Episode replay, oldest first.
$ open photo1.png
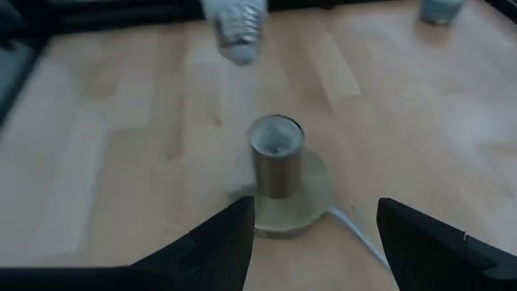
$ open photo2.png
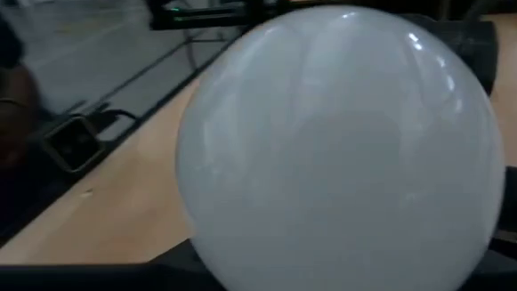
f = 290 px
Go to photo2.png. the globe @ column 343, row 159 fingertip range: 2.3 inches
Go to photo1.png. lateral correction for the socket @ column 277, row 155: left
